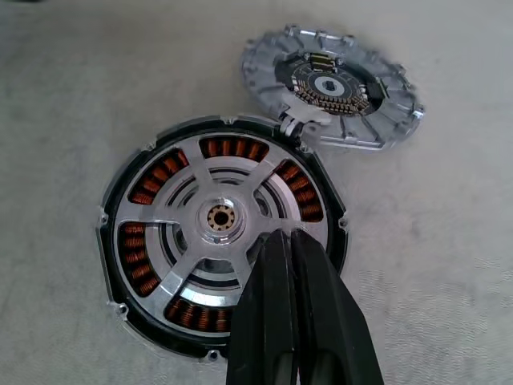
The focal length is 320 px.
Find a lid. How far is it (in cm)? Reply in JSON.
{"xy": [333, 92], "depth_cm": 15.8}
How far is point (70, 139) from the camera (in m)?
0.172
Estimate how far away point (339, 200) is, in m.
0.112
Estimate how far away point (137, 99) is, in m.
0.194
